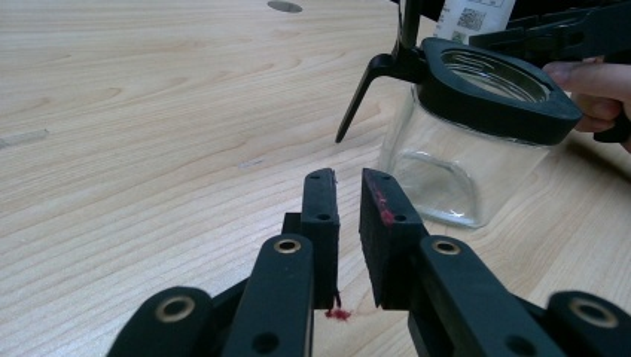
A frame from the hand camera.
Looking through the camera, the surface at (253, 76) is about 11.2 inches away.
Ranking the surface at (134, 159) and the surface at (15, 192) by depth, the farther comes out as the surface at (134, 159).
Seen from the camera, the surface at (100, 332) lies at a depth of 4.7 inches.
The surface at (465, 216) sits 7.3 inches from the camera.
The distance between the lens and the surface at (518, 92) is 6.8 inches.
From the look of it, the surface at (601, 17) is 9.3 inches from the camera.
